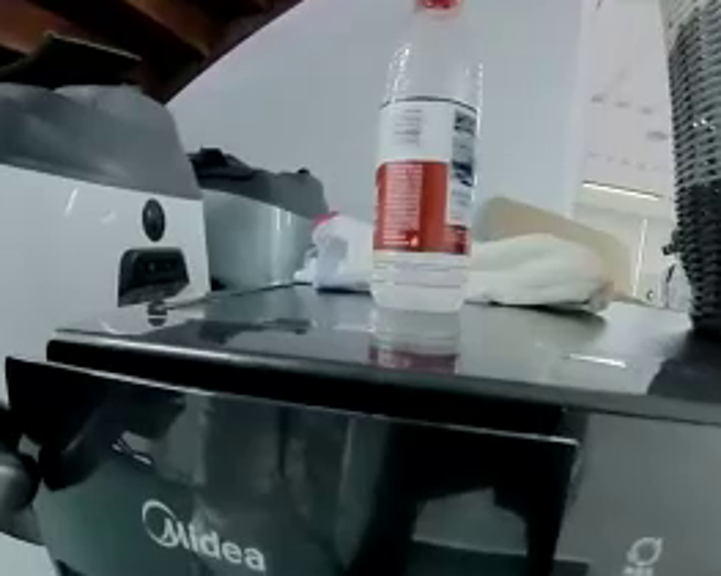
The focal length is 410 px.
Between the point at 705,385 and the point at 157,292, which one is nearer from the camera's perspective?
the point at 705,385

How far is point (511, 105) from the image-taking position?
1.465 meters

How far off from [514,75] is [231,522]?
5.576 feet

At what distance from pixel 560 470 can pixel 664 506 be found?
42 mm

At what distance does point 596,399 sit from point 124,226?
1.746 feet

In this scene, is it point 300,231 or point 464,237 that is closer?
point 464,237

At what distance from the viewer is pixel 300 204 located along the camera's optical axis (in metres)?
1.167

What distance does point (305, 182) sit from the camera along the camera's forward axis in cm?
122.1

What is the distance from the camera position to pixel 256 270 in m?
1.096

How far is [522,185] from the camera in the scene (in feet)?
4.911

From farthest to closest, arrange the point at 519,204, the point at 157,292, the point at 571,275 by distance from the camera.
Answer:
the point at 519,204
the point at 157,292
the point at 571,275

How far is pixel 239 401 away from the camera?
11.8cm

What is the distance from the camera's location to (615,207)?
14.742 feet

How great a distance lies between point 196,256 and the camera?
0.657 m

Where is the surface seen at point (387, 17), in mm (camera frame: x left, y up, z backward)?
(-65, 1012, -1494)

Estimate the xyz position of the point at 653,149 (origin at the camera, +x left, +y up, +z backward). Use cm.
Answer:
(-287.0, 158.2, -361.3)

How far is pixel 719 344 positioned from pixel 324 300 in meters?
0.263

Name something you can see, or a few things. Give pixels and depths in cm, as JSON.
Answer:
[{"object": "plastic bottle", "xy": [423, 157], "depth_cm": 24.2}]
